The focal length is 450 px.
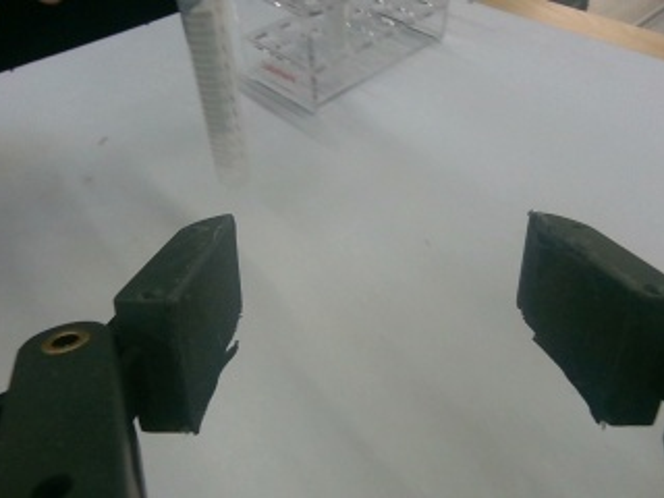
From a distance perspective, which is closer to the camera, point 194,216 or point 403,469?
point 403,469

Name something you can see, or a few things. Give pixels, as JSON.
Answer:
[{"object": "held tube", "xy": [212, 94]}]

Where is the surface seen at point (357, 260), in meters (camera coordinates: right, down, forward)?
(0.014, 0.006, 0.236)

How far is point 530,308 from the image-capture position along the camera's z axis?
0.316ft

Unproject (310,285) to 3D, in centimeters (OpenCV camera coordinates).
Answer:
(-1.1, 1.8, 22.7)

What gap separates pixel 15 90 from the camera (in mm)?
364

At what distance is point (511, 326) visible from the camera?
8.10 inches

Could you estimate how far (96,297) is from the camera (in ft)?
0.749

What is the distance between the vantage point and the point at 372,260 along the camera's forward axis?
235 millimetres

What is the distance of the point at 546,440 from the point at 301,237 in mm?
150

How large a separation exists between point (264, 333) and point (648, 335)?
16.6cm

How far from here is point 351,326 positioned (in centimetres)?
21.1

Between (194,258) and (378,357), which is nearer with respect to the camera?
(194,258)

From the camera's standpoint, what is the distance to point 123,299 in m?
0.070

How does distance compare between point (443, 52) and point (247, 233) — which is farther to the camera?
point (443, 52)

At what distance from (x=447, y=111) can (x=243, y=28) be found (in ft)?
0.731

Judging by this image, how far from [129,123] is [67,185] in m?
0.068

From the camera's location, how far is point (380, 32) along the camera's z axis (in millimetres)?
342
